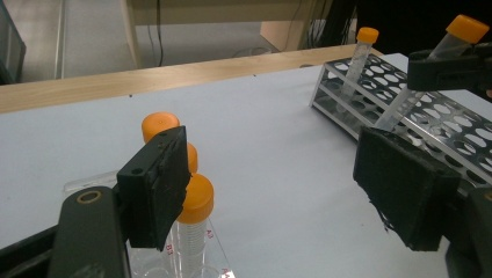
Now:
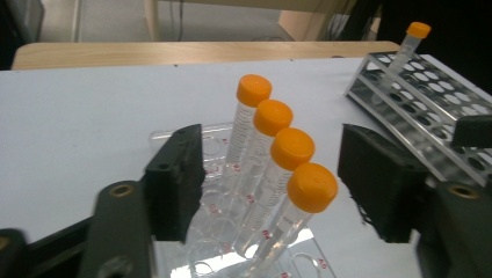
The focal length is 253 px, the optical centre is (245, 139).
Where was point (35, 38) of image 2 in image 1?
[16, 77]
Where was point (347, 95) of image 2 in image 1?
[312, 106]
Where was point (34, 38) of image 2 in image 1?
[15, 77]
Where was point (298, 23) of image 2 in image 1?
[279, 32]
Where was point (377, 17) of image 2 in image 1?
[354, 19]
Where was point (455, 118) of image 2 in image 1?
[415, 123]
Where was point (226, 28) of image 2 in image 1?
[209, 44]
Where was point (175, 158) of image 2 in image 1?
on the gripper
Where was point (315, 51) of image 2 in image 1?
[282, 62]
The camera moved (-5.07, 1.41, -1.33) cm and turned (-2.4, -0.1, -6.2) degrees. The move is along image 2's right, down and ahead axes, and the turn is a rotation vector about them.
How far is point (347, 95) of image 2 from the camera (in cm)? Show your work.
In image 1: (312, 106)
Lens distortion: small
Without the rotation = (312, 106) rotated by (2.4, 0.1, 6.2) degrees = (317, 103)
Shift in x = 317 - 347 = -30 px
Pixels from centre = 317 - 245 = 72 px
Depth = (focal length × move right - pixels from centre × move ahead) / shift = (253 × (-5.07) - 72 × (-1.33)) / (-30) = (-1282.71 - (-95.76)) / (-30) = -1186.95 / (-30) = 39.6 cm
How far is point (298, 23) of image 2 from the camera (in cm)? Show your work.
In image 1: (279, 32)
Lens distortion: small
Without the rotation = (279, 32) rotated by (2.4, 0.1, 6.2) degrees = (292, 24)
Shift in x = 292 - 298 = -6 px, too small to triangulate
Depth by eye ≈ 195.2 cm
